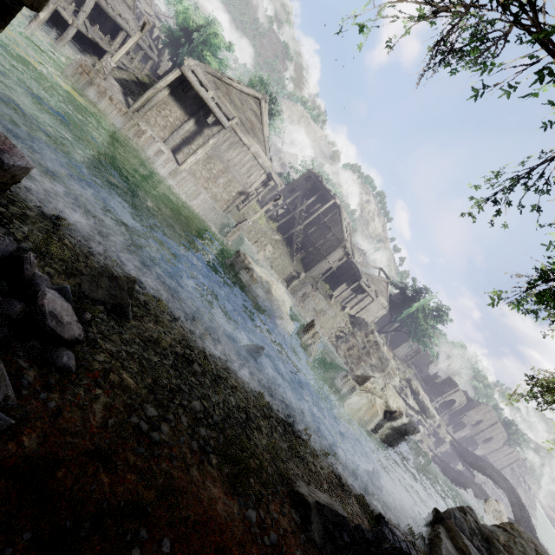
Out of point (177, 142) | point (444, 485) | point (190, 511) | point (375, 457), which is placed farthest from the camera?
point (444, 485)

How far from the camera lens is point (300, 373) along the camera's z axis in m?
16.9

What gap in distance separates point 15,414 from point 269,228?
3374 centimetres

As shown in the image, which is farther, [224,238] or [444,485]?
[444,485]

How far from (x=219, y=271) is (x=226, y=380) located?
1000cm

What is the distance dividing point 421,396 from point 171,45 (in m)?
61.2

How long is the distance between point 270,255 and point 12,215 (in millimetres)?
26155

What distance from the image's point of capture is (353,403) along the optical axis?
19.2 m

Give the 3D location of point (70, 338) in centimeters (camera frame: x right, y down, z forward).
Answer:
(-299, 88, 401)

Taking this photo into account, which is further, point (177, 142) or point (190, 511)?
point (177, 142)

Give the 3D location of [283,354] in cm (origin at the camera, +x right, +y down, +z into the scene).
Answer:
(34, 459, 1659)

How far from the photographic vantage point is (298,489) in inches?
237

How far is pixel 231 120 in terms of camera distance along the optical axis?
2067 centimetres

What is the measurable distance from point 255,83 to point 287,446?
143 feet

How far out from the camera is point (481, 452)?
203 ft

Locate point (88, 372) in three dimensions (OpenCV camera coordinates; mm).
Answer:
(-2692, 1355, 3961)

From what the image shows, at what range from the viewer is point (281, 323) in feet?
59.9

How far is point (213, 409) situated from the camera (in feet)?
19.3

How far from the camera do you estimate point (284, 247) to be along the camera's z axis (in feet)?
118

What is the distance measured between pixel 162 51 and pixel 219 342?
5871 centimetres

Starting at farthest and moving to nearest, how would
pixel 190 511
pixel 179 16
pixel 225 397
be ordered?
pixel 179 16 → pixel 225 397 → pixel 190 511

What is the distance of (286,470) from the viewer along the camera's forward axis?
6.46 metres

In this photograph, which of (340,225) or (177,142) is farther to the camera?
(340,225)
